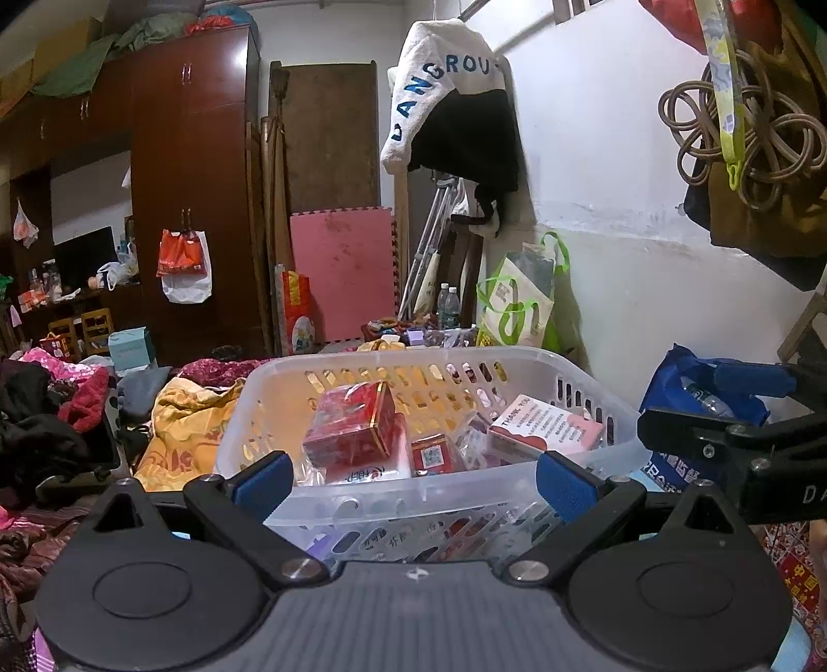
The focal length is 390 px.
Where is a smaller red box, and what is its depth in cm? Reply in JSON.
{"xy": [351, 430], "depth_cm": 22.0}
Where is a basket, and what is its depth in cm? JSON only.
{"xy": [492, 514], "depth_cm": 21.3}
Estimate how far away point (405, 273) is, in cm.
265.1
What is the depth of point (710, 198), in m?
0.363
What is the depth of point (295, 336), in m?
2.436
